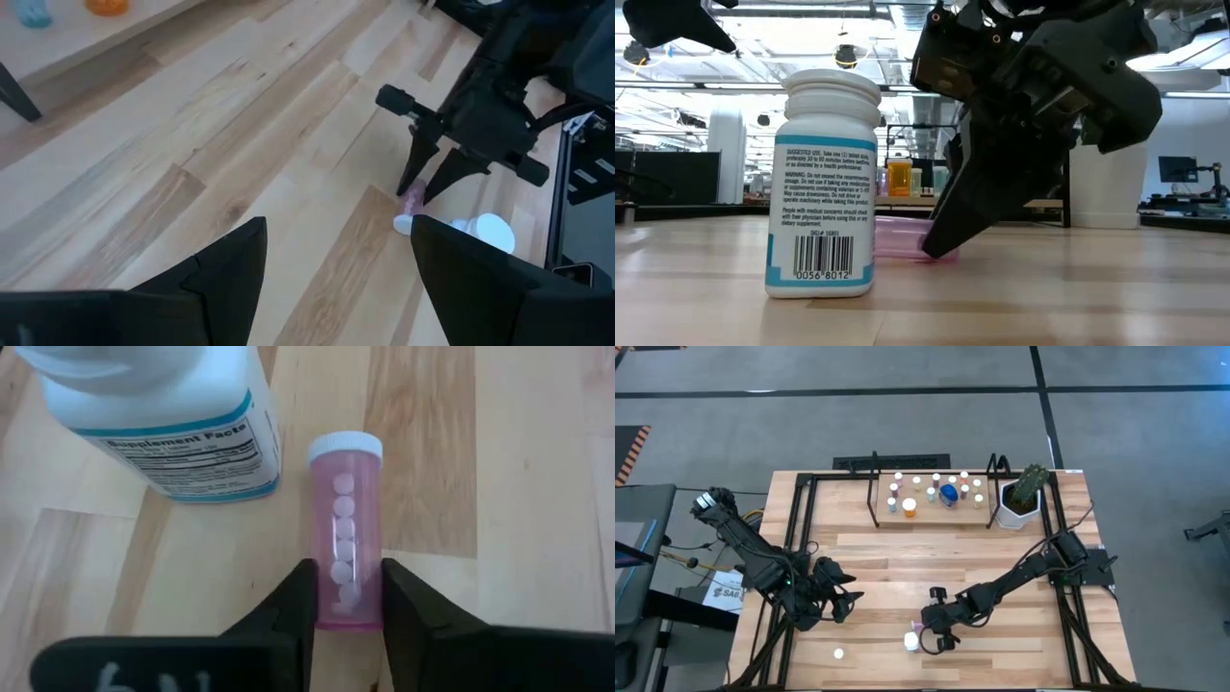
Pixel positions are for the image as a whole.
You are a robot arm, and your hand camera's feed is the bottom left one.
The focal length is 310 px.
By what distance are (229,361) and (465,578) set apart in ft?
0.336

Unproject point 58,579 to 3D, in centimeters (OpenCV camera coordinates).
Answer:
(-10.0, 2.3, 12.2)

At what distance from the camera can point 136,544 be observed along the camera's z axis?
0.124 meters

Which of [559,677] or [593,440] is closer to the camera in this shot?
[559,677]

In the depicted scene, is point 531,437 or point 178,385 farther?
point 531,437

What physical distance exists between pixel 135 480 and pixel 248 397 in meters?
0.083

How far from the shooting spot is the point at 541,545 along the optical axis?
113 mm

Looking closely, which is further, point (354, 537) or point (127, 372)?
point (354, 537)

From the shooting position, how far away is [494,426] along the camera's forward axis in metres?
0.128

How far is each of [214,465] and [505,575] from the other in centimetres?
10.7

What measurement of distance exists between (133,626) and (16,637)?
4.6cm

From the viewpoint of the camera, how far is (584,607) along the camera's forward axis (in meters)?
0.106

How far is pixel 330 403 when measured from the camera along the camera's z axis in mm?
137

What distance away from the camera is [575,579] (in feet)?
0.357

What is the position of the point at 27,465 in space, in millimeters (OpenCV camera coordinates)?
(-128, -25, 138)

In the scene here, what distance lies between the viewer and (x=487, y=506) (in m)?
0.119

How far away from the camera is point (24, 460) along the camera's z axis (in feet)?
0.456

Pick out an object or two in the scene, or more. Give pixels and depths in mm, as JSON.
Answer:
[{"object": "pink bottle", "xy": [345, 547], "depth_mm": 95}]
